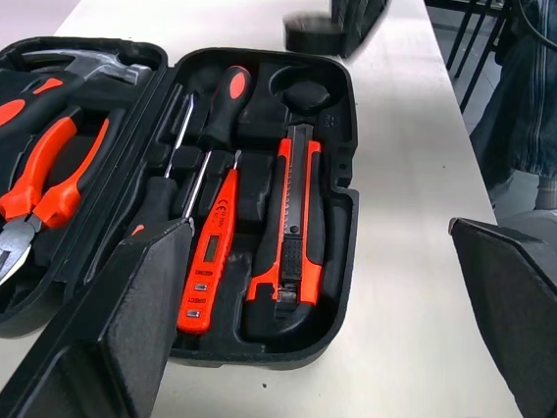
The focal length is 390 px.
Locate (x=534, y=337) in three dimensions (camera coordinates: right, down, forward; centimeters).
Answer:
(4.6, 2.3, 6.8)

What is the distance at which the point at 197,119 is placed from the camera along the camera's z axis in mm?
277

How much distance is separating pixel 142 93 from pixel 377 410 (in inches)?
9.74

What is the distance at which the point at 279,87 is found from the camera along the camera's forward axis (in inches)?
11.87

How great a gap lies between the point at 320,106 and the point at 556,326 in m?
0.248

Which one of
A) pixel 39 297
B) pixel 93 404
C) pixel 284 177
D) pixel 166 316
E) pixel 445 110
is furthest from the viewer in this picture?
pixel 445 110

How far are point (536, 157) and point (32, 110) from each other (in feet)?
3.078

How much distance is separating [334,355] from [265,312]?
0.135 ft

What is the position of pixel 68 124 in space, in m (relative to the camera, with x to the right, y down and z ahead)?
(-0.142, -0.057, 0.266)

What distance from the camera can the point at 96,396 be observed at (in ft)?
0.203

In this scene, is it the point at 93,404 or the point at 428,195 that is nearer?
the point at 93,404

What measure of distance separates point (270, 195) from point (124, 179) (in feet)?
0.281

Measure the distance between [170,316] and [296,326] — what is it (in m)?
0.113

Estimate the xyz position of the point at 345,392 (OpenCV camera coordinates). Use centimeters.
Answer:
(3.2, 8.8, 18.3)

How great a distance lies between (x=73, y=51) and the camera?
319 mm

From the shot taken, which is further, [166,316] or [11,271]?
[11,271]

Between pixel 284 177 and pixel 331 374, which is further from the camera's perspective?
pixel 284 177

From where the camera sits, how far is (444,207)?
0.250 metres

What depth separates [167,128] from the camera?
0.865 ft

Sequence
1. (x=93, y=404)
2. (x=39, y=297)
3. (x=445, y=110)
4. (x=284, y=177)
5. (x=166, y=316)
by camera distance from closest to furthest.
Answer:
(x=93, y=404), (x=166, y=316), (x=39, y=297), (x=284, y=177), (x=445, y=110)

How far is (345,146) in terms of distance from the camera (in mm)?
251

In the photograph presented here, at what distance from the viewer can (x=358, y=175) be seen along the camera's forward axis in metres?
0.265

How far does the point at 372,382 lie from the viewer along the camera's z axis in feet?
0.610
